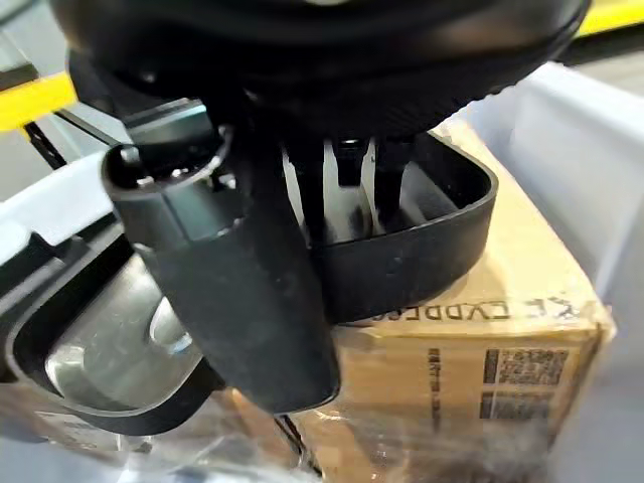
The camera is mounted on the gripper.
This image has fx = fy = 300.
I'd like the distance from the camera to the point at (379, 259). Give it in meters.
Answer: Somewhere near 0.101 meters.
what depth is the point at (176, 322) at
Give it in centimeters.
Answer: Maybe 19.3 centimeters.
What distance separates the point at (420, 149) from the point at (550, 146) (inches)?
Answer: approx 2.8 inches
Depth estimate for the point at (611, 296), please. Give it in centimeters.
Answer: Estimated at 12.4 centimeters.
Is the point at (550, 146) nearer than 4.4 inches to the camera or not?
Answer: No.
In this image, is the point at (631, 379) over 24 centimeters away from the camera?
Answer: No.
